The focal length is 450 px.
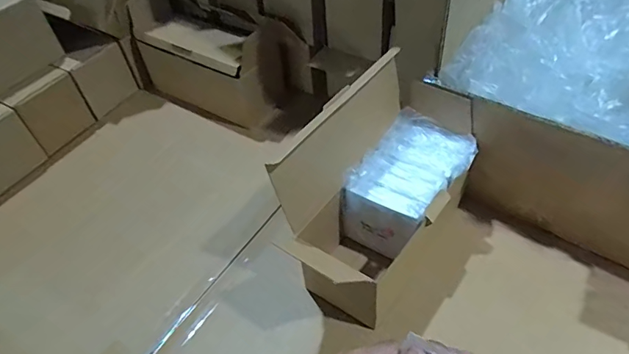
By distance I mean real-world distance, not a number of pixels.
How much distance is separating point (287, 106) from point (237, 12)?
173mm

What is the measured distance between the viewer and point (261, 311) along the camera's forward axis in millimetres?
484

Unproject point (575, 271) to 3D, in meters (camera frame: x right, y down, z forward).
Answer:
(0.284, 0.103, 0.494)

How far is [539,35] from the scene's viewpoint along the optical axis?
0.457 metres

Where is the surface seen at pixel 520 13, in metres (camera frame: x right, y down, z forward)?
(0.232, -0.184, 0.510)

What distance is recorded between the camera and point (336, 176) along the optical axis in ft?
1.536

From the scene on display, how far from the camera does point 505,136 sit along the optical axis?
482mm

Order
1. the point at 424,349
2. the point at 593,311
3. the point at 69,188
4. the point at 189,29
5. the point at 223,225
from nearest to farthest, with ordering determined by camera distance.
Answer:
1. the point at 424,349
2. the point at 593,311
3. the point at 223,225
4. the point at 69,188
5. the point at 189,29

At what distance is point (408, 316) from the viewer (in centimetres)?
47.2

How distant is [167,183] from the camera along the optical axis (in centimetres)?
65.7

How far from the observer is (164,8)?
0.725 m

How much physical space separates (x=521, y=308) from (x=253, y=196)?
0.340m

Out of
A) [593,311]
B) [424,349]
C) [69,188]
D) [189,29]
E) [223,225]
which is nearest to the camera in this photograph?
[424,349]

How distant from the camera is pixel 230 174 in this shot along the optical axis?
2.100ft

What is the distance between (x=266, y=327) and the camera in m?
0.475

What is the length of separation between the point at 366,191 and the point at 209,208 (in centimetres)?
23.5

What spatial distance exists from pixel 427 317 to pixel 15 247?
1.689 ft

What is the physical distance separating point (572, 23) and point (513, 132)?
0.134 m

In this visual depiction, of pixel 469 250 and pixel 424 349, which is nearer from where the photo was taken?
pixel 424 349

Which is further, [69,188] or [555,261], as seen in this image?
[69,188]

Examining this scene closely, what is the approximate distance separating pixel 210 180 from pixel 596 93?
0.474 metres

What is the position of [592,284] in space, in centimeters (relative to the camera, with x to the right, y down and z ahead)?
(29.5, 11.4, 48.0)

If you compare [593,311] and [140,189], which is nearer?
[593,311]
